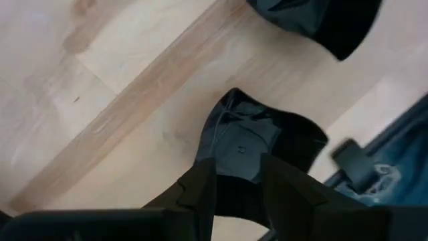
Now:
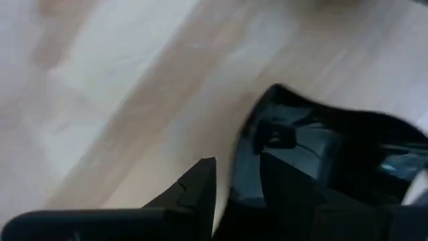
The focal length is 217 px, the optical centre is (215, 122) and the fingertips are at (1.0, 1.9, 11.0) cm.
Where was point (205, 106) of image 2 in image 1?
[186, 98]
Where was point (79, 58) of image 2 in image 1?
[99, 50]
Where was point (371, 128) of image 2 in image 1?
[296, 127]
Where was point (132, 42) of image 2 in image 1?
[141, 44]
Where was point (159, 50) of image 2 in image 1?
[159, 53]
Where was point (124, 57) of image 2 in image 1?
[133, 54]
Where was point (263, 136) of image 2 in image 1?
[223, 124]
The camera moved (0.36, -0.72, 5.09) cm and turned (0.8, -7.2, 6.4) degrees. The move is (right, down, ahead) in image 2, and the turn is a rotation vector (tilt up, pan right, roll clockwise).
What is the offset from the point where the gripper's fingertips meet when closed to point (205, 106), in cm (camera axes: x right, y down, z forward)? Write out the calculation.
In image 1: (186, 98)
Lens distortion: small
With the camera's turn undone = (186, 98) rotated by (-0.8, 7.2, -6.4) degrees = (211, 103)
Disparity in x = 211 − 205 = 6 px, too small to triangulate
Depth ≈ 12.6 cm
Right of the camera = (x − centre x) × depth ÷ focal length = (205 − 215) × 12.6 ÷ 217 = -0.6 cm
Down from the camera = (y − centre y) × depth ÷ focal length = (106 − 122) × 12.6 ÷ 217 = -0.9 cm
Offset = (right, down, depth) − fingertips = (-0.6, -0.9, 12.6) − (1.0, 1.9, 11.0) = (-1.6, -2.8, 1.6) cm
If I closed now, would that point be between the fingertips? no
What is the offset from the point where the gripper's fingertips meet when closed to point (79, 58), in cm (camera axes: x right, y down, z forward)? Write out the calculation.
In image 1: (99, 50)
Lens distortion: small
With the camera's turn undone = (99, 50) rotated by (-0.8, 7.2, -6.4) degrees = (126, 68)
Disparity in x = 126 − 79 = 47 px
Pixels from centre = 126 − 215 = -89 px
Depth = (focal length × move right − pixels from centre × move ahead) ÷ disparity = (217 × 0.36 − (-89) × 5.09) ÷ 47 = (78.12 − (-453.01)) ÷ 47 = 531.13 ÷ 47 = 11.3 cm
Right of the camera = (x − centre x) × depth ÷ focal length = (79 − 215) × 11.3 ÷ 217 = -7.1 cm
Down from the camera = (y − centre y) × depth ÷ focal length = (58 − 122) × 11.3 ÷ 217 = -3.3 cm
Offset = (right, down, depth) − fingertips = (-7.1, -3.3, 11.3) − (1.0, 1.9, 11.0) = (-8.1, -5.2, 0.3) cm
If I closed now, would that point be between the fingertips? no
